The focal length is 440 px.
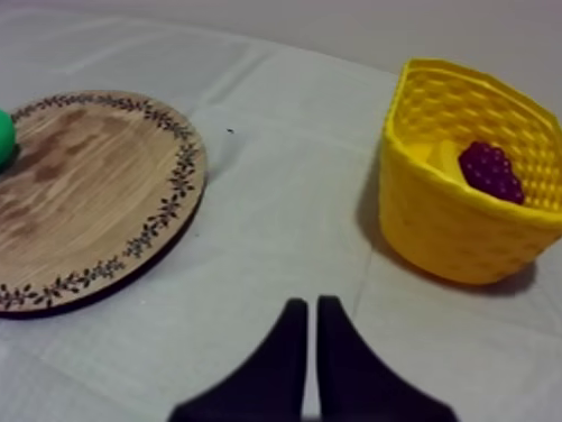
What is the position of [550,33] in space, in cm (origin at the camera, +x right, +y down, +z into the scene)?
(36.6, -25.1, 48.4)

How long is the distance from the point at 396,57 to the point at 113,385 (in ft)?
1.81

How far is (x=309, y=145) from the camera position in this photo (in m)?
0.46

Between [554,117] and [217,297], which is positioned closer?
[217,297]

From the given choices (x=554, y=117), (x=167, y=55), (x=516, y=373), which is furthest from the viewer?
(x=167, y=55)

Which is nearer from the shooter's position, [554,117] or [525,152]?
[554,117]

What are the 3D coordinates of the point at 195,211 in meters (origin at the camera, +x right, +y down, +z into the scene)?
(-0.074, 0.000, 0.376)

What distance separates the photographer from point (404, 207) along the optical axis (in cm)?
32.0

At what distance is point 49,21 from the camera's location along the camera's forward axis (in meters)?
0.66

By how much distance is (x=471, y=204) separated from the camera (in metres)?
0.28

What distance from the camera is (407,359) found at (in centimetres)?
29.1

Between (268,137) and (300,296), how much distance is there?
0.20 meters

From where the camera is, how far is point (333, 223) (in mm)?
383

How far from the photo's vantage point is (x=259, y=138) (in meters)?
0.46

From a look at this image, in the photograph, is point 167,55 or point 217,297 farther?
point 167,55

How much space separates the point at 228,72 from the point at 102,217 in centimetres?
28.6

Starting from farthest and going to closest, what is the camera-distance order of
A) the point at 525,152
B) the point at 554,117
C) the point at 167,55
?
the point at 167,55, the point at 525,152, the point at 554,117

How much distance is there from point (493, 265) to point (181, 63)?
46.5 cm

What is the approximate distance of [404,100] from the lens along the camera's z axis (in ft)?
1.36

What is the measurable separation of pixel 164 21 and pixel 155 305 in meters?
0.54

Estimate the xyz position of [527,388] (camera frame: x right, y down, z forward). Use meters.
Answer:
(0.185, 0.137, 0.274)

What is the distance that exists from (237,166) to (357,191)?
0.12 metres

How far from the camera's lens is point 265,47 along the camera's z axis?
62.3 centimetres
